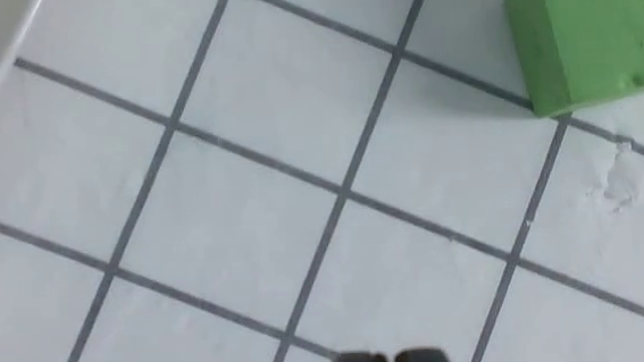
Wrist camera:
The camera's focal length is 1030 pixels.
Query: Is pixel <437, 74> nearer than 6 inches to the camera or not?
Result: no
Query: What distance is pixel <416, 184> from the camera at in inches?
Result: 10.8
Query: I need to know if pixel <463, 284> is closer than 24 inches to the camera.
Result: yes
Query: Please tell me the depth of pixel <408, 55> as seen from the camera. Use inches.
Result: 10.9
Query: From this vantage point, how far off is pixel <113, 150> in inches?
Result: 10.6
